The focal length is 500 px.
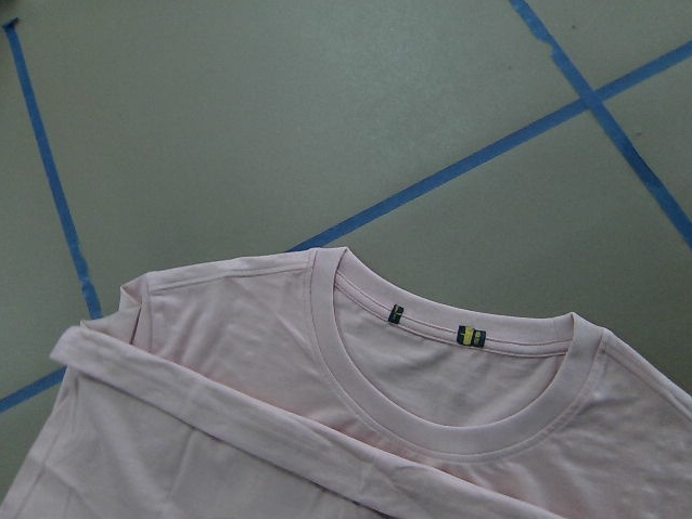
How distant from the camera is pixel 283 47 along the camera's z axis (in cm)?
41.1

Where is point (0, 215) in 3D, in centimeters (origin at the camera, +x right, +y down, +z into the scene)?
(-29.2, -3.8, 42.3)

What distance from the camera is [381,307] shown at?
0.34 m

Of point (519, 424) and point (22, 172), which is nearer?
point (519, 424)

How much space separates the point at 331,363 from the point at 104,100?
304mm

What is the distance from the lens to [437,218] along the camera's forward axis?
0.35m

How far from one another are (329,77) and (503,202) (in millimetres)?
168

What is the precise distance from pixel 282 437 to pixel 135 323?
14.0cm

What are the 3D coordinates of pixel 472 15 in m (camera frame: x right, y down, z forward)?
(0.097, -0.187, 0.383)

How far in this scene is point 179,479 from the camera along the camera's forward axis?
0.34 meters

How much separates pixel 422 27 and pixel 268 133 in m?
0.15

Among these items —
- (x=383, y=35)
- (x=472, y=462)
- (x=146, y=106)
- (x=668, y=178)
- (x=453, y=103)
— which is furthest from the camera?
(x=146, y=106)

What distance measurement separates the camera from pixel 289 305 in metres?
0.35

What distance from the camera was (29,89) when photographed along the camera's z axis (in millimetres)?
454

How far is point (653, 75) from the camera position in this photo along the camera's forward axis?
0.34 meters

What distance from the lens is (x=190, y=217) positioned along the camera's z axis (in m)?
0.39

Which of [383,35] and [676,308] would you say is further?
[383,35]

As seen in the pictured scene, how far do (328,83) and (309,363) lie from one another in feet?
0.71

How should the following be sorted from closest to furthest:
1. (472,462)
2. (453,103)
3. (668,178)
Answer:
1. (472,462)
2. (668,178)
3. (453,103)

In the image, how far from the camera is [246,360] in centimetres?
34.7

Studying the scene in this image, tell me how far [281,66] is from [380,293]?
20.6 cm

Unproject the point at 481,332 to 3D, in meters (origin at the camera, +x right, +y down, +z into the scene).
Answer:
(0.086, 0.046, 0.320)

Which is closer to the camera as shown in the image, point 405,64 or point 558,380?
point 558,380
